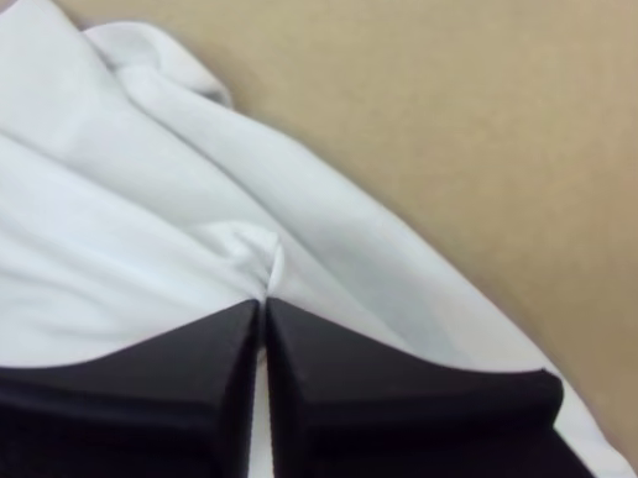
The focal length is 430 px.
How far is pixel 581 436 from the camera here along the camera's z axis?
17.9 centimetres

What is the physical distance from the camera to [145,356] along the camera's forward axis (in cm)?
5.9

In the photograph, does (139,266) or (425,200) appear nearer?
(139,266)

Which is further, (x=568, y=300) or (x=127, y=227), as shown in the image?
(x=568, y=300)

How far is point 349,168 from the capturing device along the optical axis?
20.7cm

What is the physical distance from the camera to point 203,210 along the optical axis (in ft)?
0.579

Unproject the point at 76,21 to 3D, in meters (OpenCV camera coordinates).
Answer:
(-0.153, -0.138, 0.213)

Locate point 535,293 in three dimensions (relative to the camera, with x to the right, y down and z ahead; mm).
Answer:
(115, 30, 203)

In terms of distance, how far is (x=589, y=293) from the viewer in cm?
20.4

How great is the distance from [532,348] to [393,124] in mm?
132

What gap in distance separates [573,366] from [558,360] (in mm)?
12

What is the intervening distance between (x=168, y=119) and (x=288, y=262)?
8.4cm

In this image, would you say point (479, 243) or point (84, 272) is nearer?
point (84, 272)

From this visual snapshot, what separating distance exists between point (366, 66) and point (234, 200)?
10.5 centimetres

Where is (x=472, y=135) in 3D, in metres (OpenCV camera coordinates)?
(0.083, -0.053, 0.211)

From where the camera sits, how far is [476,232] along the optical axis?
205 mm

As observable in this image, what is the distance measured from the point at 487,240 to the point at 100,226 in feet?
0.607

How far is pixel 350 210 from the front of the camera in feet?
0.583

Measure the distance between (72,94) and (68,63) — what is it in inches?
0.84

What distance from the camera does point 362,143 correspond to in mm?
208

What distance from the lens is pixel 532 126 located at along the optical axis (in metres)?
0.212
